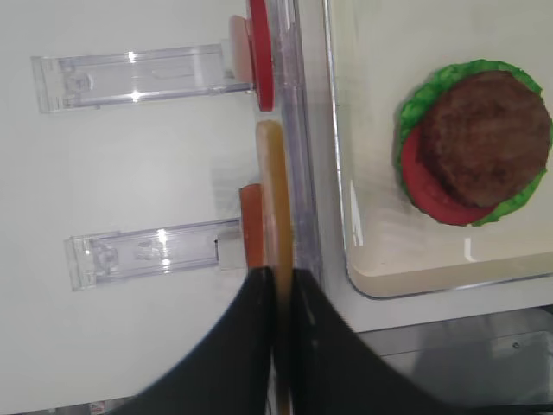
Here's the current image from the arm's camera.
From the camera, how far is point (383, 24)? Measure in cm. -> Estimated at 31.7 cm.
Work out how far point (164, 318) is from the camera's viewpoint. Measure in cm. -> 32.5 cm.
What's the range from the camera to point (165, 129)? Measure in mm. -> 311 mm.
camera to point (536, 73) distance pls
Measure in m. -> 0.329 m.
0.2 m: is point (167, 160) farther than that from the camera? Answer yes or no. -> Yes
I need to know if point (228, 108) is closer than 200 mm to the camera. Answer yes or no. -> No
